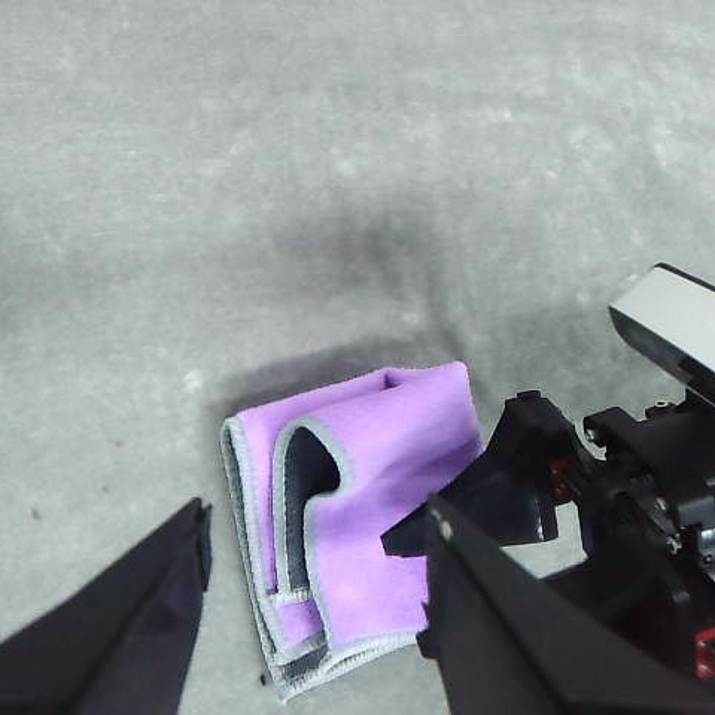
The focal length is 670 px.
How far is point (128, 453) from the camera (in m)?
0.299
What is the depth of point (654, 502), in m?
0.208
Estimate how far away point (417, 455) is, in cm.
30.4
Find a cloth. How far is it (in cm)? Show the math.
Location: (315, 554)
Endpoints: (338, 384), (392, 648)
Apparent size = √((392 - 338)² + (648 - 384)²) = 269 px
Actual size ≈ 13.0 cm
Distance from the camera = focal length × actual size / apparent size = 670 × 13.0 / 269 = 32.4 cm
